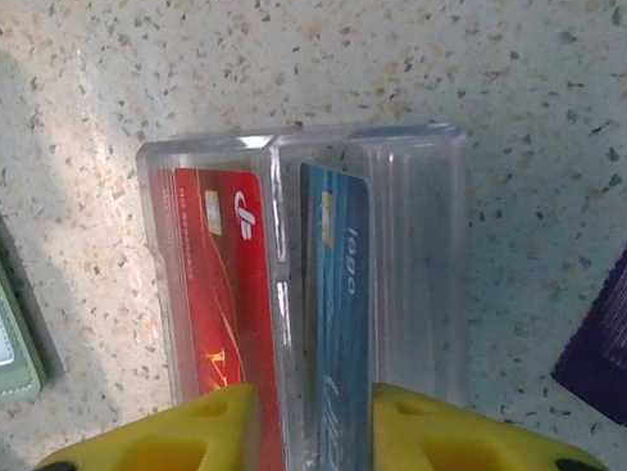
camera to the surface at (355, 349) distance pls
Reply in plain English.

In this image, the depth of the surface at (355, 349) is roughly 0.089m.

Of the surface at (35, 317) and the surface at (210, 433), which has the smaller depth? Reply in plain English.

Checking the surface at (35, 317) against the surface at (210, 433), the one with less depth is the surface at (210, 433).

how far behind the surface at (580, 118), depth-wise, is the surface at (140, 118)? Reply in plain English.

The surface at (140, 118) is farther from the camera than the surface at (580, 118) by 0.024m.

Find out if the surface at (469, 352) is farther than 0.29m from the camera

Nope.

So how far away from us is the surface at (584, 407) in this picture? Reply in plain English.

From where the picture was taken, the surface at (584, 407) is about 0.144m away.

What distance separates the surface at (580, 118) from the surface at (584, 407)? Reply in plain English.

The distance of the surface at (580, 118) from the surface at (584, 407) is about 0.081m.

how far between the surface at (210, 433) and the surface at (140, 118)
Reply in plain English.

Straight-line distance, the surface at (210, 433) to the surface at (140, 118): 0.111m.

